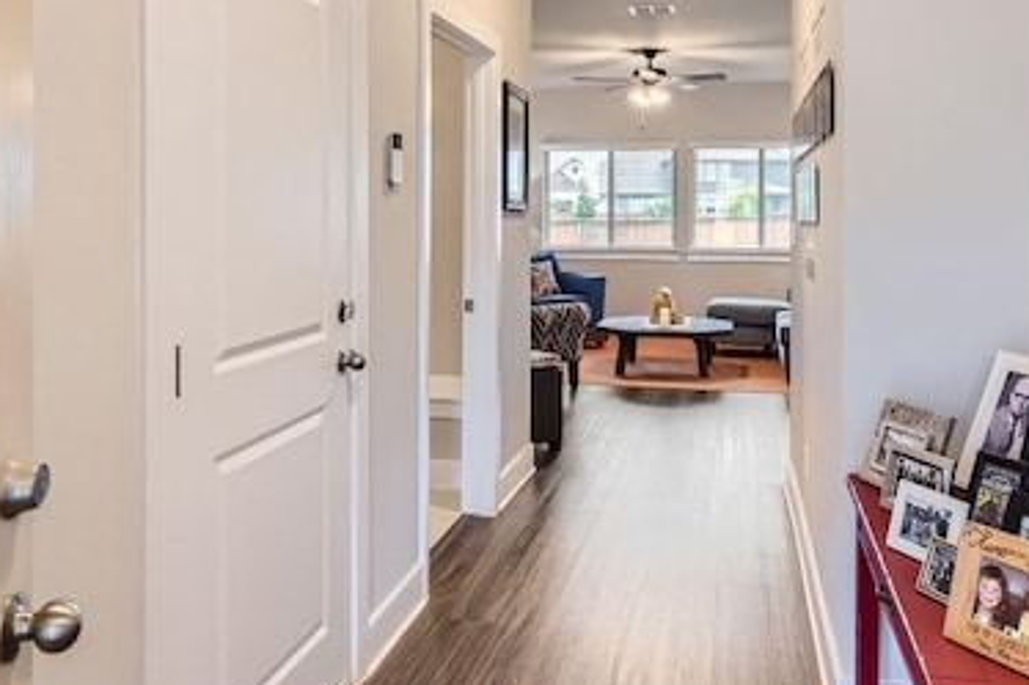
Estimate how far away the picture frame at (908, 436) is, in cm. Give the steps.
Edge pixels: (904, 400), (879, 484)
True size ≈ 19.3 cm
Size in pixels = √((904 - 879)² + (484 - 400)²) = 88 px
Focal length ≈ 1020 px
Distance from the camera = focal length × true size / size in pixels = 1020 × 19.3 / 88 = 223.7 cm
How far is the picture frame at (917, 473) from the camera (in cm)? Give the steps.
Edge pixels: (884, 477), (953, 477)
True size ≈ 13.9 cm
Size in pixels = 953 - 884 = 69 px
Distance from the camera = focal length × true size / size in pixels = 1020 × 13.9 / 69 = 205.5 cm
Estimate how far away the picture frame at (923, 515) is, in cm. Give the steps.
Edge pixels: (890, 510), (961, 533)
True size ≈ 13.6 cm
Size in pixels = √((961 - 890)² + (533 - 510)²) = 75 px
Distance from the camera = focal length × true size / size in pixels = 1020 × 13.6 / 75 = 185.0 cm
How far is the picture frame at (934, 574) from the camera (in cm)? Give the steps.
Edge pixels: (944, 538), (929, 598)
True size ≈ 10.1 cm
Size in pixels = √((944 - 929)² + (598 - 538)²) = 62 px
Distance from the camera = focal length × true size / size in pixels = 1020 × 10.1 / 62 = 166.2 cm
